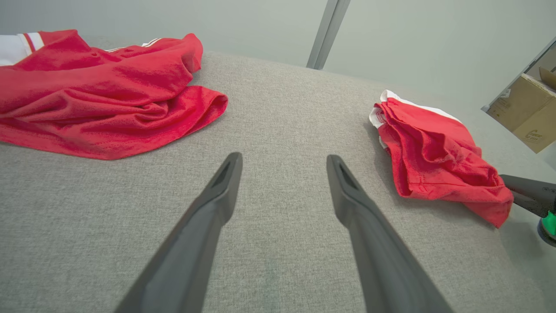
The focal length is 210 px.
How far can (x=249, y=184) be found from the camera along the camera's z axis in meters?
0.195

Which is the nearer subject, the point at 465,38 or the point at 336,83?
the point at 336,83

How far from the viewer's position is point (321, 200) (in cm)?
20.2

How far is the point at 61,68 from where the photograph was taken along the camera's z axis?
19.5cm

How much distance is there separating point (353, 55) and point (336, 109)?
54.5 cm

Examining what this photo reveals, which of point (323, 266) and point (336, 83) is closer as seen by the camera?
point (323, 266)

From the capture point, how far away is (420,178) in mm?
227

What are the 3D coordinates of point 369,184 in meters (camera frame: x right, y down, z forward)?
(0.100, 0.037, 0.229)

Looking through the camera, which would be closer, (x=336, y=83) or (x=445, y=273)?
(x=445, y=273)

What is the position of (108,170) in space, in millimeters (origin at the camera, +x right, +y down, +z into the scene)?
(-138, 16, 170)

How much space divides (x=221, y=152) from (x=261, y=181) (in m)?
0.049

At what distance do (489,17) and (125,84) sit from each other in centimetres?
109.0

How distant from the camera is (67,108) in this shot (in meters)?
0.154

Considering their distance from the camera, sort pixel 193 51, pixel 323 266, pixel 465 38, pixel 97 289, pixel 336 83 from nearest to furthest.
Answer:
pixel 97 289 → pixel 323 266 → pixel 193 51 → pixel 336 83 → pixel 465 38

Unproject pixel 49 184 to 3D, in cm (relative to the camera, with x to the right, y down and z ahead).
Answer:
(-17.2, 2.6, 15.1)

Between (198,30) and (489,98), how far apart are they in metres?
1.312

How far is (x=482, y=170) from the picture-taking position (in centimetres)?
22.8

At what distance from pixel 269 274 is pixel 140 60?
0.695 feet

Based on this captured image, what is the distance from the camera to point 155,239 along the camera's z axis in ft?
0.487

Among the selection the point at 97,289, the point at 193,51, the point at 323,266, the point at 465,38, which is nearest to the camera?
the point at 97,289

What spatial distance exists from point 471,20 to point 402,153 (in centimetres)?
83.4

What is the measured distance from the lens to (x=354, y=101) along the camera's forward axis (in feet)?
1.146

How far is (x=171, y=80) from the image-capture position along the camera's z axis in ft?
0.672
